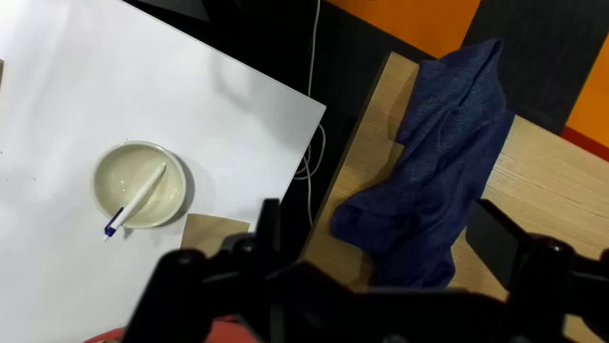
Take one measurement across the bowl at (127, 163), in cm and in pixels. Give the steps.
True span ~ 13.2 cm
Opposite edges: (138, 141), (138, 228)
Span in pixels = 228 - 141 = 87 px
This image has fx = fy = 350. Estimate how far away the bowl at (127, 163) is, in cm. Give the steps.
Depth = focal length * true span / span in pixels = 350 * 13.2 / 87 = 53.1 cm
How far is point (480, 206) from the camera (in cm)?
14.8
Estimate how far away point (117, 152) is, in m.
0.528
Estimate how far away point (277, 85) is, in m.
0.593
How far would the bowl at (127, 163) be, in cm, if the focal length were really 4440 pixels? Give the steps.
Depth = focal length * true span / span in pixels = 4440 * 13.2 / 87 = 673.7 cm
